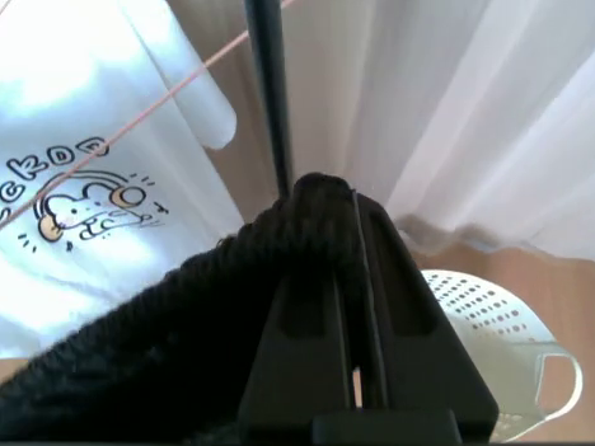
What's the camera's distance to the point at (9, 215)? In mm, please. Approx. 504 millimeters
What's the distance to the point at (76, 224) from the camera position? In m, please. Approx. 0.618 meters
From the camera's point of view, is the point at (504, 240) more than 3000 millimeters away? No
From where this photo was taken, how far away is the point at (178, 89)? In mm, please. Approx. 526 millimeters
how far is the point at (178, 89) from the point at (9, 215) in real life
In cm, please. Approx. 25.3 centimeters
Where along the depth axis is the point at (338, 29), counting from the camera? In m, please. Approx. 0.566 meters
